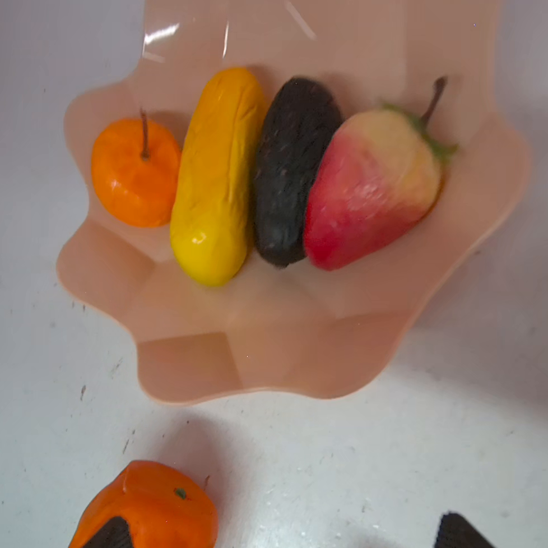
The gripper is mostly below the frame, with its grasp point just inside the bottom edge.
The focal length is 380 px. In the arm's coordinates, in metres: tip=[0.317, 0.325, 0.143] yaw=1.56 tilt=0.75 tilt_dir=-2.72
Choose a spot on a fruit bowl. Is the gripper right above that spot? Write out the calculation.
Fruit bowl: at (301, 330)
Going straight down, the gripper lands at: (359, 461)
Gap right in the picture ≈ -0.022 m
Gap up in the picture ≈ 0.066 m
Picture right, in the arm's axes = (cos(yaw), sin(yaw)) = (cos(1.56), sin(1.56)) = (0.011, 1.000)
Picture up, in the arm's axes = (-sin(yaw), cos(yaw)) = (-1.000, 0.011)
Move = gap right × picture right + gap up × picture up = -0.022 × (0.011, 1.000) + 0.066 × (-1.000, 0.011) = (-0.066, -0.021) m
New position = tip + move = (0.317, 0.325) + (-0.066, -0.021) = (0.251, 0.304) m
Distance to move = √((-0.066)² + (-0.021)²) = 0.069 m
Lined up (within 0.02 m)? 0.069 ≥ 0.02, so no
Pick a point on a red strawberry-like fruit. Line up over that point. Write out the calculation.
Red strawberry-like fruit: at (376, 188)
Going straight down, the gripper lands at: (359, 461)
Gap right in the picture ≈ 0.024 m
Gap up in the picture ≈ 0.119 m
Picture right, in the arm's axes = (cos(yaw), sin(yaw)) = (cos(1.56), sin(1.56)) = (0.011, 1.000)
Picture up, in the arm's axes = (-sin(yaw), cos(yaw)) = (-1.000, 0.011)
Move = gap right × picture right + gap up × picture up = 0.024 × (0.011, 1.000) + 0.119 × (-1.000, 0.011) = (-0.119, 0.025) m
New position = tip + move = (0.317, 0.325) + (-0.119, 0.025) = (0.198, 0.350) m
Distance to move = √((-0.119)² + 0.025²) = 0.122 m
Lined up to begin with (within 0.02 m)? 0.122 ≥ 0.02, so no
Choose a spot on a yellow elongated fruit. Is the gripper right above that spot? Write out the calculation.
Yellow elongated fruit: at (212, 209)
Going straight down, the gripper lands at: (359, 461)
Gap right in the picture ≈ -0.064 m
Gap up in the picture ≈ 0.128 m
Picture right, in the arm's axes = (cos(yaw), sin(yaw)) = (cos(1.56), sin(1.56)) = (0.011, 1.000)
Picture up, in the arm's axes = (-sin(yaw), cos(yaw)) = (-1.000, 0.011)
Move = gap right × picture right + gap up × picture up = -0.064 × (0.011, 1.000) + 0.128 × (-1.000, 0.011) = (-0.129, -0.063) m
New position = tip + move = (0.317, 0.325) + (-0.129, -0.063) = (0.188, 0.262) m
Distance to move = √((-0.129)² + (-0.063)²) = 0.144 m
Lined up (within 0.02 m)? 0.144 ≥ 0.02, so no
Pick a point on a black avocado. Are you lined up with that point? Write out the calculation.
Black avocado: at (305, 118)
Going straight down, the gripper lands at: (359, 461)
Gap right in the picture ≈ -0.012 m
Gap up in the picture ≈ 0.170 m
Picture right, in the arm's axes = (cos(yaw), sin(yaw)) = (cos(1.56), sin(1.56)) = (0.011, 1.000)
Picture up, in the arm's axes = (-sin(yaw), cos(yaw)) = (-1.000, 0.011)
Move = gap right × picture right + gap up × picture up = -0.012 × (0.011, 1.000) + 0.170 × (-1.000, 0.011) = (-0.170, -0.010) m
New position = tip + move = (0.317, 0.325) + (-0.170, -0.010) = (0.147, 0.315) m
Distance to move = √((-0.170)² + (-0.010)²) = 0.170 m
Lined up (within 0.02 m)? 0.170 ≥ 0.02, so no
